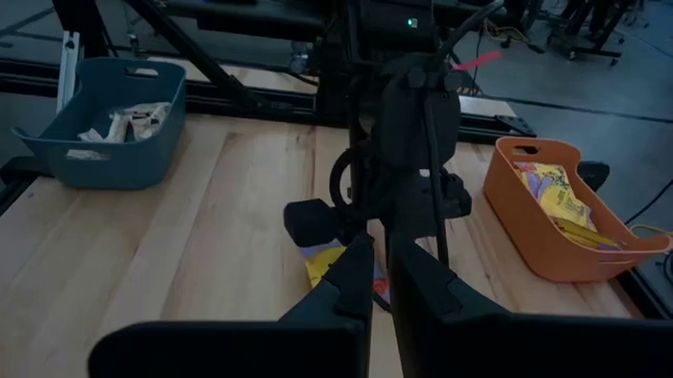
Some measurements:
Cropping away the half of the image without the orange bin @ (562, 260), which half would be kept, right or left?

right

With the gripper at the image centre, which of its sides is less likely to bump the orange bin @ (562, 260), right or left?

left

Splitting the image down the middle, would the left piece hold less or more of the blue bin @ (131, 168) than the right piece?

more

